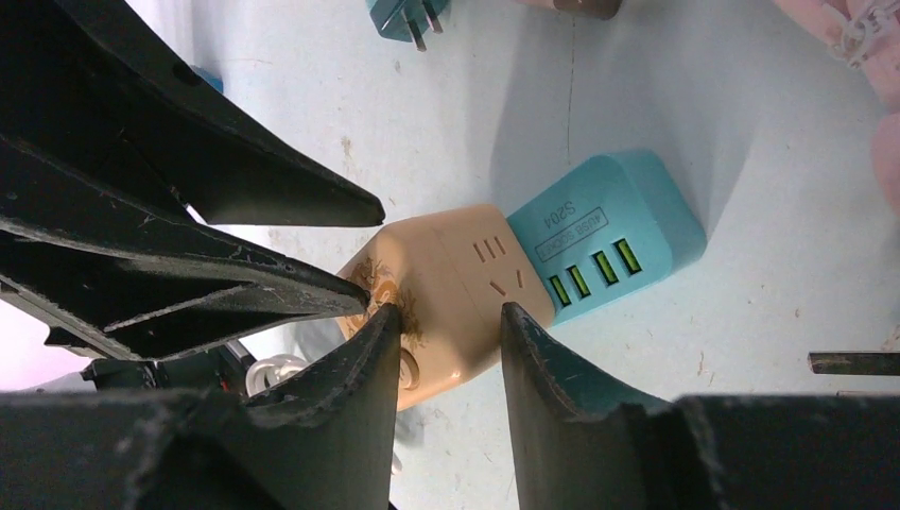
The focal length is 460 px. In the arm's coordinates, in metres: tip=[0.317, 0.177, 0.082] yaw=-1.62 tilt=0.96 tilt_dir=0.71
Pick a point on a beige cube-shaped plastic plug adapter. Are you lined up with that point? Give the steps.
Beige cube-shaped plastic plug adapter: pixel (442, 265)
Where the gripper would land, going straight down: (451, 310)
Error right in the picture ≈ -0.007 m
Error up in the picture ≈ 0.014 m
Picture right, in the arm's axes = (cos(yaw), sin(yaw)) = (cos(-1.62), sin(-1.62)) = (-0.049, -0.999)
Picture up, in the arm's axes = (-sin(yaw), cos(yaw)) = (0.999, -0.049)
Move = error right · picture right + error up · picture up = -0.007 · (-0.049, -0.999) + 0.014 · (0.999, -0.049) = (0.014, 0.006) m
New position = tip + move = (0.317, 0.177) + (0.014, 0.006) = (0.331, 0.183) m
Length of the move = √(0.014² + 0.006²) = 0.015 m
Lined up (within 0.02 m)? 0.015 < 0.02, so yes
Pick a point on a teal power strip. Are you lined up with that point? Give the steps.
Teal power strip: pixel (607, 231)
Where the gripper would land, going straight down: (451, 310)
Error right in the picture ≈ 0.028 m
Error up in the picture ≈ 0.022 m
Picture right, in the arm's axes = (cos(yaw), sin(yaw)) = (cos(-1.62), sin(-1.62)) = (-0.049, -0.999)
Picture up, in the arm's axes = (-sin(yaw), cos(yaw)) = (0.999, -0.049)
Move = error right · picture right + error up · picture up = 0.028 · (-0.049, -0.999) + 0.022 · (0.999, -0.049) = (0.021, -0.029) m
New position = tip + move = (0.317, 0.177) + (0.021, -0.029) = (0.338, 0.148) m
Length of the move = √(0.021² + (-0.029)²) = 0.036 m
Lined up (within 0.02 m)? 0.036 ≥ 0.02, so no
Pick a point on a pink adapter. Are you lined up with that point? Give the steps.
Pink adapter: pixel (854, 26)
Where the gripper would land, going straight down: (451, 310)
Error right in the picture ≈ 0.084 m
Error up in the picture ≈ 0.080 m
Picture right, in the arm's axes = (cos(yaw), sin(yaw)) = (cos(-1.62), sin(-1.62)) = (-0.049, -0.999)
Picture up, in the arm's axes = (-sin(yaw), cos(yaw)) = (0.999, -0.049)
Move = error right · picture right + error up · picture up = 0.084 · (-0.049, -0.999) + 0.080 · (0.999, -0.049) = (0.076, -0.088) m
New position = tip + move = (0.317, 0.177) + (0.076, -0.088) = (0.393, 0.089) m
Length of the move = √(0.076² + (-0.088)²) = 0.116 m
Lined up (within 0.02 m)? 0.116 ≥ 0.02, so no
